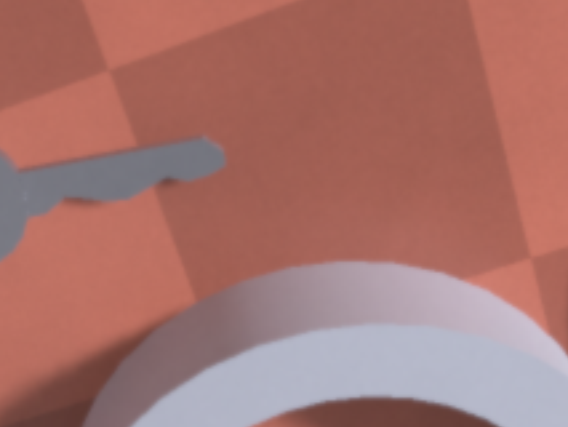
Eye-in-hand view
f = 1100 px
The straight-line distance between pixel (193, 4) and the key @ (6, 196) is 4.4 centimetres.
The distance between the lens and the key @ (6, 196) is 18.0 centimetres.
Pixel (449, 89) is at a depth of 18.9 centimetres.
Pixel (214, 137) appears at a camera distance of 18.6 centimetres.
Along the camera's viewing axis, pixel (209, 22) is 17.8 centimetres out.
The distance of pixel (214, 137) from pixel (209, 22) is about 1.9 centimetres.
